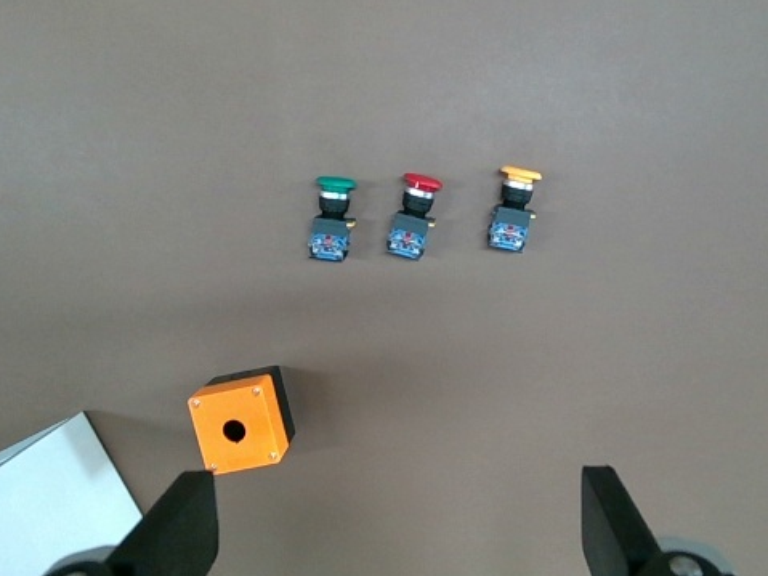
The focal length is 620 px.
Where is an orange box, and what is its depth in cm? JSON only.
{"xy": [241, 417], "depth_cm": 57.8}
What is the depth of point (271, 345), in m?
0.633
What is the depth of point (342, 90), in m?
0.599
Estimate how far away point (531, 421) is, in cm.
64.2
